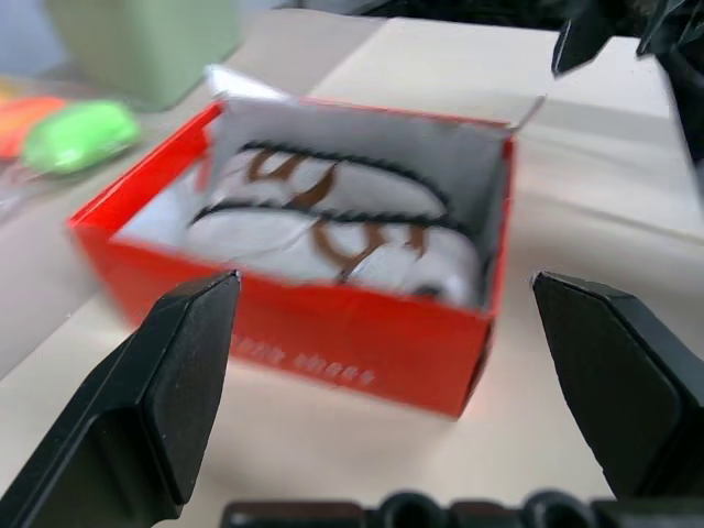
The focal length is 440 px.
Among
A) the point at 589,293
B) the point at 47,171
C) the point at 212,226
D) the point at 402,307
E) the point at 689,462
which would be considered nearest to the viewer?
the point at 689,462

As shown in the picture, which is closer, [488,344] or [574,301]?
[574,301]

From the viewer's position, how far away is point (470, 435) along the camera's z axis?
0.202 m

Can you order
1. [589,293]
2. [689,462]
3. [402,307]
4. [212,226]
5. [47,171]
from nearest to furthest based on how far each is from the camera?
[689,462], [589,293], [402,307], [212,226], [47,171]

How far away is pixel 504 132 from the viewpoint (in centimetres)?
25.2

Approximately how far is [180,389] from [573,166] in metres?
0.379

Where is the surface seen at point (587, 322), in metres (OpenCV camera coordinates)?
(0.045, 0.011, 0.081)

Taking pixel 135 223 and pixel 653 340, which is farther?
pixel 135 223

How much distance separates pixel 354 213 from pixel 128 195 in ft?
0.407

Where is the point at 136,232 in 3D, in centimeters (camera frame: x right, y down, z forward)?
(-12.0, -1.8, 24.1)

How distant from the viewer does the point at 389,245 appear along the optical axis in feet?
0.702

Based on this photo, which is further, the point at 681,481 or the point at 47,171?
the point at 47,171

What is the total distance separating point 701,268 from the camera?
275 mm

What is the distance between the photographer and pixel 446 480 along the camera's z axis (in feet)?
0.614

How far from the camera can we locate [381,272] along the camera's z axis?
0.202 metres

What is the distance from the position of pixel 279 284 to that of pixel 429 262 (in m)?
0.072

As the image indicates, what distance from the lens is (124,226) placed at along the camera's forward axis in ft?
0.772

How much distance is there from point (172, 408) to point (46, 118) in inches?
15.90

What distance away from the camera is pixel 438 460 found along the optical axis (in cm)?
19.4

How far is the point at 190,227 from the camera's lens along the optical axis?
23.8 centimetres

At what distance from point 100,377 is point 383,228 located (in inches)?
6.95

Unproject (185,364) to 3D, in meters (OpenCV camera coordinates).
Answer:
(-0.027, 0.016, 0.070)
